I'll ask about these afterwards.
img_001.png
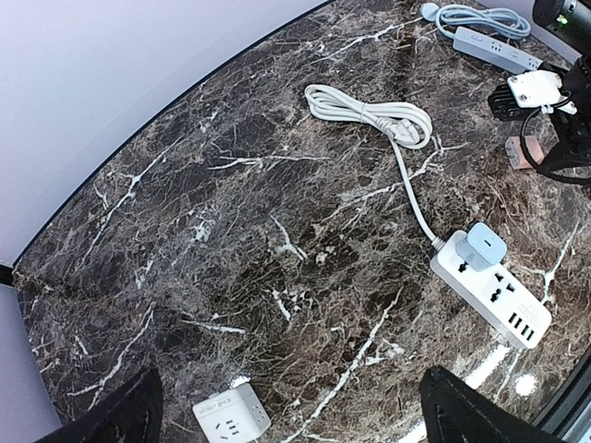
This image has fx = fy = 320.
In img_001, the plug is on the right.
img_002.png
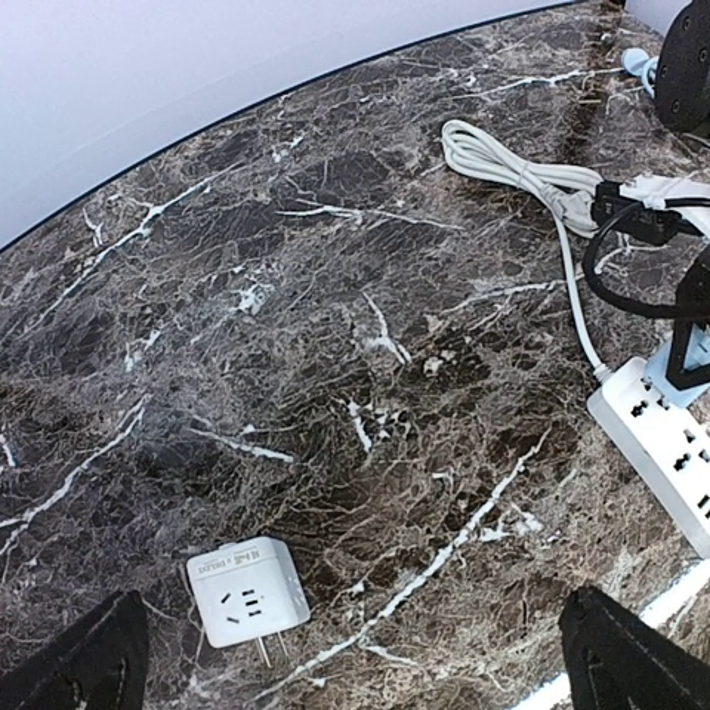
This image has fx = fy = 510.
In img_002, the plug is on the left.
